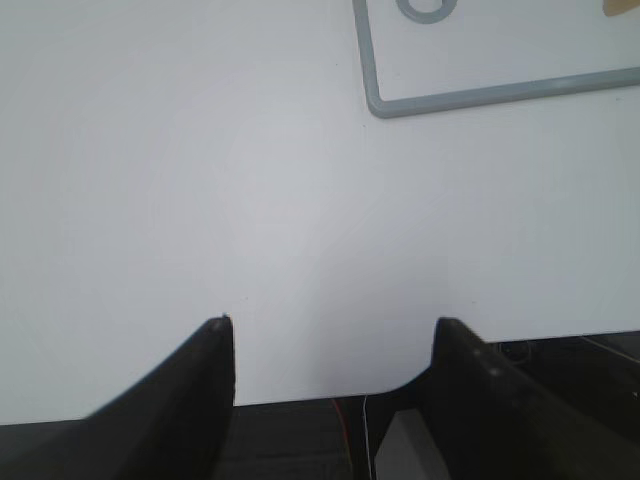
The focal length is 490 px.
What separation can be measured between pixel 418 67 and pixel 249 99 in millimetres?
112

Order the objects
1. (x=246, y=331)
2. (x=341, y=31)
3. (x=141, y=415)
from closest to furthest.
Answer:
(x=141, y=415)
(x=246, y=331)
(x=341, y=31)

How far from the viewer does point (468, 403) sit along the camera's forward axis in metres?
0.091

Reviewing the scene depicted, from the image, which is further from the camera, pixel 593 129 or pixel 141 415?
pixel 593 129

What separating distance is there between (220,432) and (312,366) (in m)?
0.201

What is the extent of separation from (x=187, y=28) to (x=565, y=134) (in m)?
0.256

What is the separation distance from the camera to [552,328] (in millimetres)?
300

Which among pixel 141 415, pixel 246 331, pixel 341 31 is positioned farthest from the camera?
pixel 341 31

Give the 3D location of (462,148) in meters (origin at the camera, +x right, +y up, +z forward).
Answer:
(0.090, 0.050, 0.316)

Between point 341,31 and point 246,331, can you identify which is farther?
point 341,31

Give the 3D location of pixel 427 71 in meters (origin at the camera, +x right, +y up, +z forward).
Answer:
(0.067, 0.099, 0.318)

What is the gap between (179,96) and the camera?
325 mm

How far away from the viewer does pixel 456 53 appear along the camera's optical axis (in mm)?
318

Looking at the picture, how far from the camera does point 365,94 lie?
0.321 meters

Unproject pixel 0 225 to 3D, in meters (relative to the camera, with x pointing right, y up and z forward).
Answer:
(-0.207, 0.000, 0.318)

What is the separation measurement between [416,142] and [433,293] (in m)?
0.097

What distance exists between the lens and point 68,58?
0.330 m

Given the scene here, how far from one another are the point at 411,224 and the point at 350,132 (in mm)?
72

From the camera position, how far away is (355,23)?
0.324 metres

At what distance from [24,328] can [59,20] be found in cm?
20.4

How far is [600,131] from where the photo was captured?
1.033 feet

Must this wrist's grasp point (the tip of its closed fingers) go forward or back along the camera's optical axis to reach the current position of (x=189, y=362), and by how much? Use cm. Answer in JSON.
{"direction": "back", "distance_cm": 2.6}

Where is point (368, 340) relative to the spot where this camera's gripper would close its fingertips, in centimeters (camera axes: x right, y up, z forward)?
(2.6, -3.8, 18.2)

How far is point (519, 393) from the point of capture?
84 millimetres

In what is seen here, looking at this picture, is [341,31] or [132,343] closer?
[132,343]

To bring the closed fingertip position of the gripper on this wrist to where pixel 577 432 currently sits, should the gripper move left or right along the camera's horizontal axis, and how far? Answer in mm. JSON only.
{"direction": "right", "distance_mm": 35}

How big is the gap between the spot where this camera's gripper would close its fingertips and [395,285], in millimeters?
191
